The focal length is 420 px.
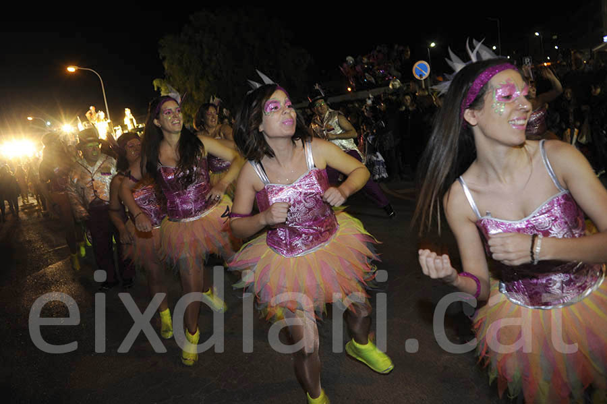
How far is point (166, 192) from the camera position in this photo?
4047mm

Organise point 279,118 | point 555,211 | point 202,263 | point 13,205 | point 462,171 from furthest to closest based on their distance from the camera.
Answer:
point 13,205, point 202,263, point 279,118, point 462,171, point 555,211

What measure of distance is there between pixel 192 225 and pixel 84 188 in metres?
2.81

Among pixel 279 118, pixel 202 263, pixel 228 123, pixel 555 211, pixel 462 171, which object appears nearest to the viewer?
pixel 555 211

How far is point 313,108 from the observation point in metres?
7.63

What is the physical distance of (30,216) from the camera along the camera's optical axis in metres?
16.3

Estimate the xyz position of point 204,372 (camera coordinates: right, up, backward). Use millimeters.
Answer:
(-860, -1474, -3670)

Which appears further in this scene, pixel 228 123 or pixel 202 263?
pixel 228 123

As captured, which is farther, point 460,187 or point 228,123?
point 228,123

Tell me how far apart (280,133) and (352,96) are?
72.4 feet

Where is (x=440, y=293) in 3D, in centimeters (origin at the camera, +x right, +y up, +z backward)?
(143, -95, -445)

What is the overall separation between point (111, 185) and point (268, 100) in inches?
112

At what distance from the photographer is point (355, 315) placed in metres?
3.17

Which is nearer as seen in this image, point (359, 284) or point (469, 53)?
point (469, 53)

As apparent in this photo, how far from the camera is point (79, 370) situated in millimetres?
4012

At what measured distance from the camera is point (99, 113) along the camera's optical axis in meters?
29.0

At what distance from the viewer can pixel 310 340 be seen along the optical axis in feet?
9.05

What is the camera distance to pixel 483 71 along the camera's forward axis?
2088mm

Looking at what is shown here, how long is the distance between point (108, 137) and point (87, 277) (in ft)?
7.72

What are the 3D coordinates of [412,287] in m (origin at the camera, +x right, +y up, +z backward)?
(1.20, -0.95, -4.69)

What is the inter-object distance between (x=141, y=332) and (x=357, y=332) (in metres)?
2.60

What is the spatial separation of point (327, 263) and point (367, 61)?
1472cm

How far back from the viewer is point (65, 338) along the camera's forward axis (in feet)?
15.6
